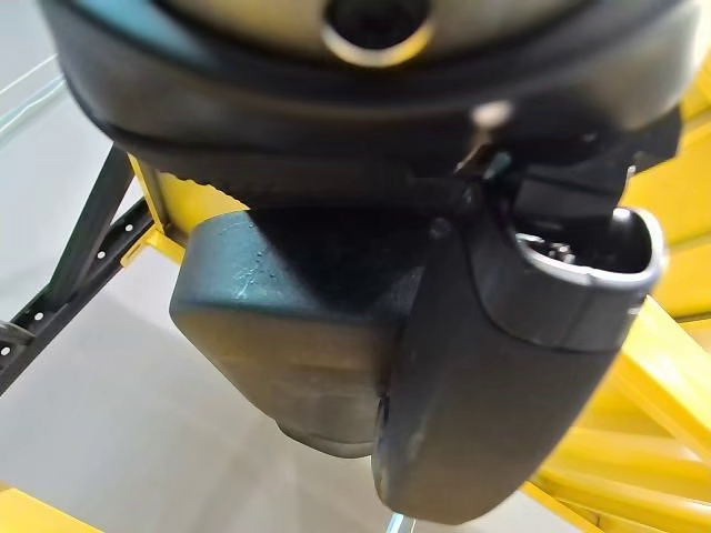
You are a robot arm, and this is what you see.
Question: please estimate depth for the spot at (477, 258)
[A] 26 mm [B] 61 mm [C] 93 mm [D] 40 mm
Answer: [B] 61 mm

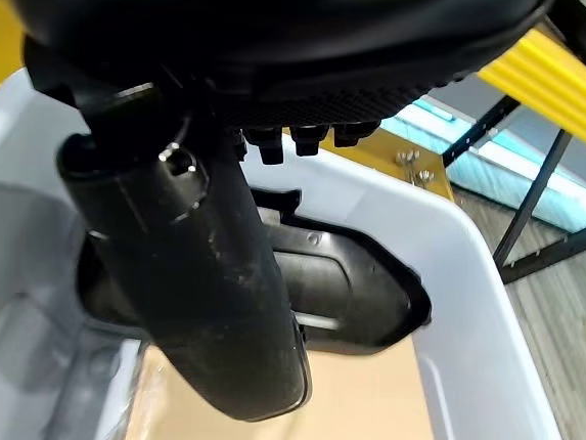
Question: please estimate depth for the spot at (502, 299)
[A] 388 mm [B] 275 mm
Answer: [B] 275 mm

